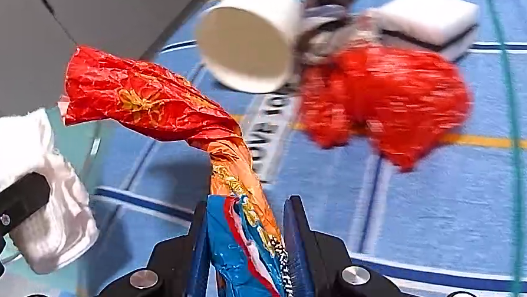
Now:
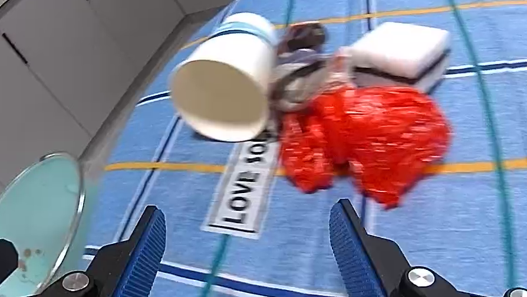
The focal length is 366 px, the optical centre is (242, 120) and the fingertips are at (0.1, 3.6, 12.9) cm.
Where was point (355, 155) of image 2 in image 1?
[374, 113]
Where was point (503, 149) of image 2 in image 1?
[520, 127]
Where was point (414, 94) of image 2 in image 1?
[438, 60]
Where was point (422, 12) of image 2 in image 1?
out of view
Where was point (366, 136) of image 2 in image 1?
[387, 95]
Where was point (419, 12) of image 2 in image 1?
out of view
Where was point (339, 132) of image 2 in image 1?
[361, 88]
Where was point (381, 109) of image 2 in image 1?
[404, 69]
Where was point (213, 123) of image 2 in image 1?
[235, 72]
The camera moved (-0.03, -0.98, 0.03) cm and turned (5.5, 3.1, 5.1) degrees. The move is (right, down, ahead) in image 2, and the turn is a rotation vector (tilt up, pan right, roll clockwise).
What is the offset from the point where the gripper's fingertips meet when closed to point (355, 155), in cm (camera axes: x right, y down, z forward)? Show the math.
Match in image 1: (374, 113)
Lens distortion: too large to triangulate
Estimated depth ≈ 18.4 cm
Right of the camera ≈ 5.9 cm
Down from the camera ≈ 1.8 cm
Offset = (right, down, depth) - fingertips = (5.9, 1.8, 18.4) - (0.1, 3.6, 12.9) = (5.8, -1.8, 5.5) cm
Between the fingers? no
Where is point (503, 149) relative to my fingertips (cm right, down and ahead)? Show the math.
Match in image 1: (520, 127)
Lens distortion: too large to triangulate
Estimated depth ≈ 16.7 cm
Right of the camera ≈ 14.7 cm
Down from the camera ≈ 1.6 cm
Offset = (right, down, depth) - fingertips = (14.7, 1.6, 16.7) - (0.1, 3.6, 12.9) = (14.6, -2.0, 3.8) cm
Between the fingers? no
